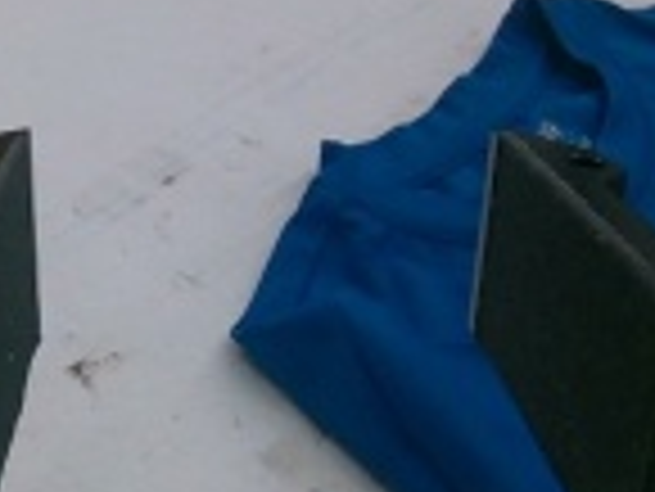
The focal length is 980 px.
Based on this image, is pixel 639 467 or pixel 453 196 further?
pixel 453 196

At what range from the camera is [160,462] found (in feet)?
0.695

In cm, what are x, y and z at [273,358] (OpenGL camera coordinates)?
(-1.4, -2.6, -23.3)

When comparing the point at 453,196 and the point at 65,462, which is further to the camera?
the point at 453,196

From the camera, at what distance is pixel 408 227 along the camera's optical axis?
0.270m

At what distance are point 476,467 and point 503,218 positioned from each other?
0.111 m

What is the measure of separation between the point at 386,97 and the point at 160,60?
7.8cm

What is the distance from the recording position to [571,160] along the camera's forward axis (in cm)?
10.7

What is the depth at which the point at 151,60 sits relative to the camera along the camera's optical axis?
33.2cm

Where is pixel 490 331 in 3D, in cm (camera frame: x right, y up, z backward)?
(1.9, -1.0, -12.1)

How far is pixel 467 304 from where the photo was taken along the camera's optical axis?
25.8 centimetres

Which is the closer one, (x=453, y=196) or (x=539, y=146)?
(x=539, y=146)

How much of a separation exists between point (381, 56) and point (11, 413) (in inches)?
10.83

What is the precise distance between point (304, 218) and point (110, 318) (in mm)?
59

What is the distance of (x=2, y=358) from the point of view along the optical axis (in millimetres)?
89

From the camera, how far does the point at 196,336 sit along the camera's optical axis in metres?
0.241

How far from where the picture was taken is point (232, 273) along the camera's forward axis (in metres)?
0.259

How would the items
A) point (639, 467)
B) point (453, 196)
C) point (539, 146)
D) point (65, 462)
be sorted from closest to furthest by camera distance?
point (639, 467), point (539, 146), point (65, 462), point (453, 196)

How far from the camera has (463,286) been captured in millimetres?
262

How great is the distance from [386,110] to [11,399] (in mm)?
244

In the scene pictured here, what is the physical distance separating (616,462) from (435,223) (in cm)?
18.6

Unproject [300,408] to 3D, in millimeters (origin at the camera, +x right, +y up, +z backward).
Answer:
(-7, -37, -228)

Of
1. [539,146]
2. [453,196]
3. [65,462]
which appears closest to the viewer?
[539,146]
